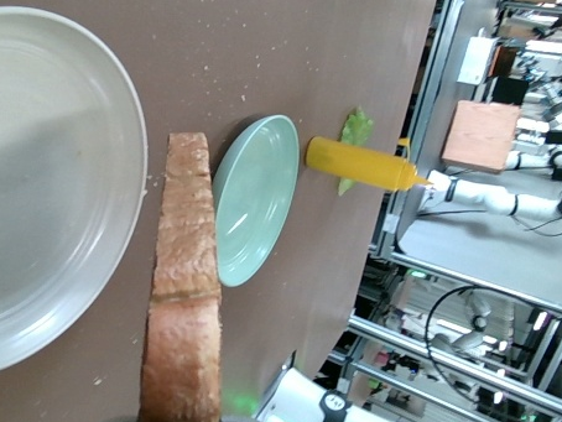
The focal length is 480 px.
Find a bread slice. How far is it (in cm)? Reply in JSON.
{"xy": [181, 386], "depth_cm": 11.0}
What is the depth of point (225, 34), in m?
0.42
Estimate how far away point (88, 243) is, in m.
0.34
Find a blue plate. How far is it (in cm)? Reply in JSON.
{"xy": [259, 167], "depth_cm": 54.3}
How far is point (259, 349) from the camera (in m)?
0.80
